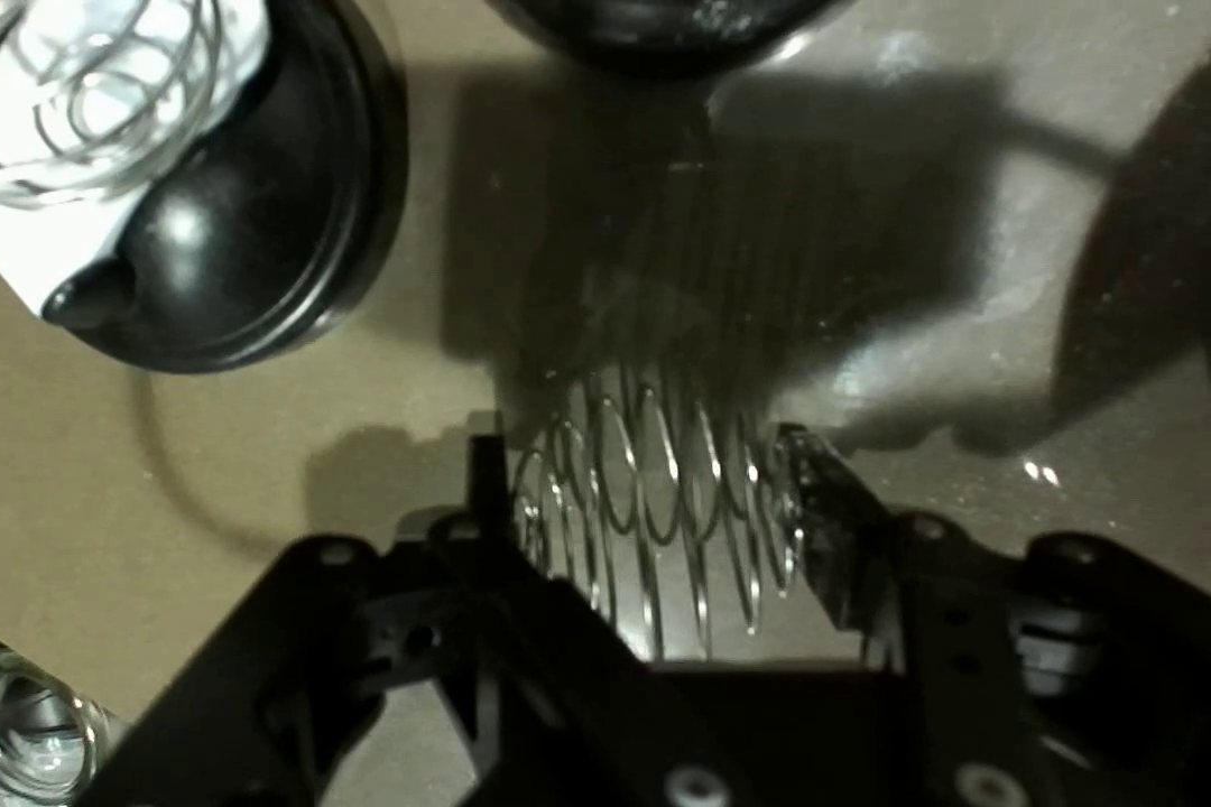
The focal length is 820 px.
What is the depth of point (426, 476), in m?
0.19
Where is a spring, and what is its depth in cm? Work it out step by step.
Location: (650, 474)
Opposite edges: (554, 416), (766, 591)
Span in the image = √((766 − 554)² + (591 − 416)²) = 275 px
Physical span ≈ 6.0 cm
Depth = focal length × physical span / span in the image = 820 × 6.0 / 275 = 17.9 cm
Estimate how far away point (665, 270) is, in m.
0.17
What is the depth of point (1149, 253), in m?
0.15
